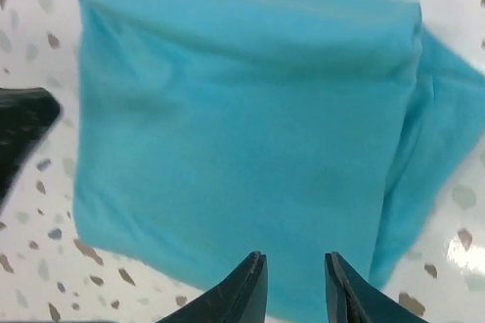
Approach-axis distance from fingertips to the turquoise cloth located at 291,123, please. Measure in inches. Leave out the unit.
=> 3.7
